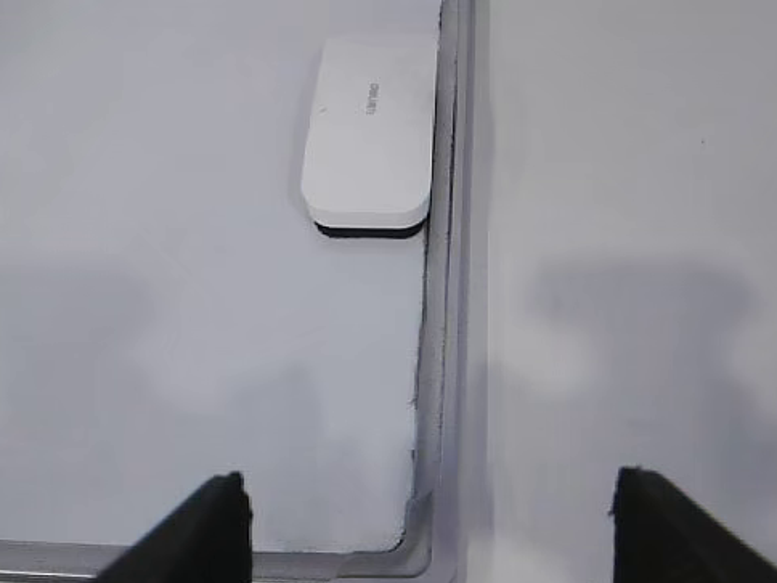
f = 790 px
Q: Would the white eraser go between two walls 8 cm apart? Reply YES or NO.
A: YES
Q: How far does the camera sit from the white eraser? A rough figure will do.
A: 37 cm
